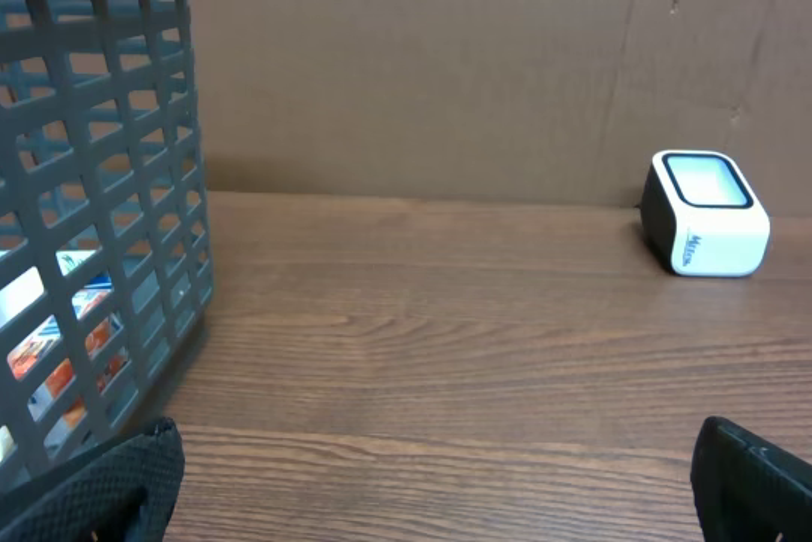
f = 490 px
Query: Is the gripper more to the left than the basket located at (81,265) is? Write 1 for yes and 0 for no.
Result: 0
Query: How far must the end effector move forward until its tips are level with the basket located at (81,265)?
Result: 4 inches
